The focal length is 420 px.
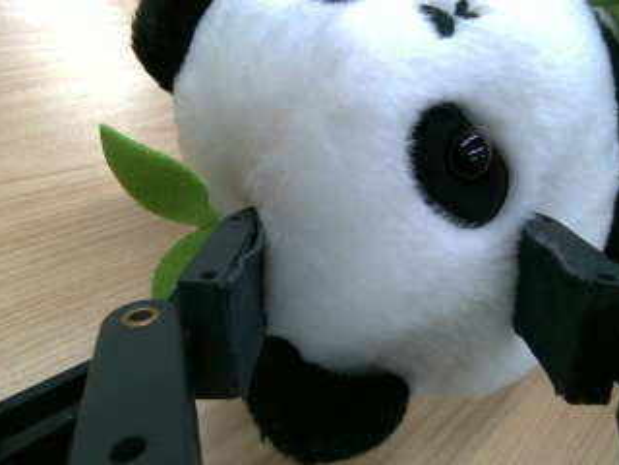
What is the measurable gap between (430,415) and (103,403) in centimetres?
11.8

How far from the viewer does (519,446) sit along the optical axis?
0.461 ft

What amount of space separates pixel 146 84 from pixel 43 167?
0.063 m

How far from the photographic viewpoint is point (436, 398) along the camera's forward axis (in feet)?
0.472

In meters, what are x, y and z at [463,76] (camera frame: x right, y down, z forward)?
(0.027, -0.027, 0.071)

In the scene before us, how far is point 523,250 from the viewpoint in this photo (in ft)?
0.256

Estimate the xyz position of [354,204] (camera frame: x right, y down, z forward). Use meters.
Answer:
(0.008, -0.005, 0.074)

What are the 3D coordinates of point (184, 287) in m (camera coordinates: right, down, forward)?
(-0.020, 0.009, 0.069)

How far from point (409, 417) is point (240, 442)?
0.182ft

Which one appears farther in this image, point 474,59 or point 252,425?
point 252,425

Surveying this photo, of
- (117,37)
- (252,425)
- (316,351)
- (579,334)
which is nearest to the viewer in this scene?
(579,334)

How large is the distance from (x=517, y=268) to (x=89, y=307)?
12.4cm

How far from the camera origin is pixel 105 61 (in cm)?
20.3

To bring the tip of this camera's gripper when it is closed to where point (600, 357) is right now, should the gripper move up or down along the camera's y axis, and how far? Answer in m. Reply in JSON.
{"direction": "down", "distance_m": 0.018}

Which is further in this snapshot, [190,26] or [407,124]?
[190,26]

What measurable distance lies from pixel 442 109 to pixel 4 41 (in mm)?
208

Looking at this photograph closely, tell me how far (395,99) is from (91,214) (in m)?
0.124

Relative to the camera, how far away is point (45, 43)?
0.200m

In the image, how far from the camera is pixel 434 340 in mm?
81

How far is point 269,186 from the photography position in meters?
0.084

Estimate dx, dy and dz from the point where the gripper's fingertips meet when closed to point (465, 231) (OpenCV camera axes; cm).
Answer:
(1.0, -0.2, -3.4)

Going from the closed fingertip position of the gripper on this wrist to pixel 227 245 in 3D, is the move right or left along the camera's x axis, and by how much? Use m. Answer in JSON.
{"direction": "left", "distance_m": 0.034}

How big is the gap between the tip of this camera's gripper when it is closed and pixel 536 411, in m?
0.100

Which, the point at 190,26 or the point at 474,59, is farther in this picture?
the point at 190,26

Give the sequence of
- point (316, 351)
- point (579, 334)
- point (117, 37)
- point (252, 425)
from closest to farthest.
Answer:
point (579, 334)
point (316, 351)
point (252, 425)
point (117, 37)

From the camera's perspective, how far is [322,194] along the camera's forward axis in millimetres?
76

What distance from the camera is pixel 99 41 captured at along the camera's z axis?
0.687 ft
